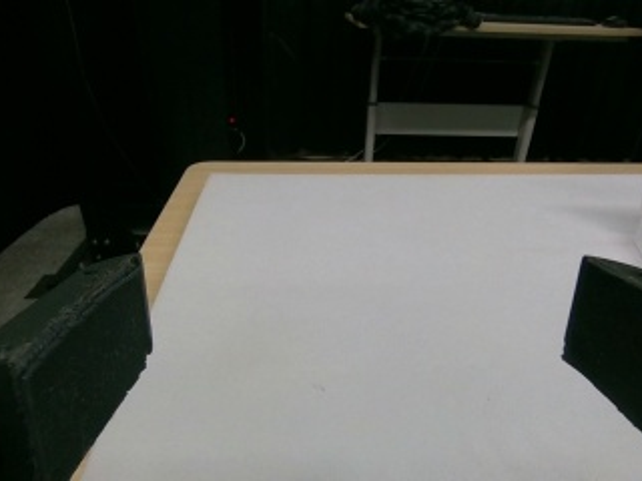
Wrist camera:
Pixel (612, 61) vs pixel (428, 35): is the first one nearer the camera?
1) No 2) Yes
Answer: 1)
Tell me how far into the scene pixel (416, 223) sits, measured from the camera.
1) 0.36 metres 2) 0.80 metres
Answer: 1)
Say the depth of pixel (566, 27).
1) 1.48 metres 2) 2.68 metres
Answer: 1)
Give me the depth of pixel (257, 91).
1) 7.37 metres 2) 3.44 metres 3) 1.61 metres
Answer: 3)
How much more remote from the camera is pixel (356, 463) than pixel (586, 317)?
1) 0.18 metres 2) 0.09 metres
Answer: 2)
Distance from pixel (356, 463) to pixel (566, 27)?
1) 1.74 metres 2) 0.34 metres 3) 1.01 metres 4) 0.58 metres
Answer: 1)
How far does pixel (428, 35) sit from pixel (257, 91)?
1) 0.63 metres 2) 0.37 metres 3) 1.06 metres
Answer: 1)
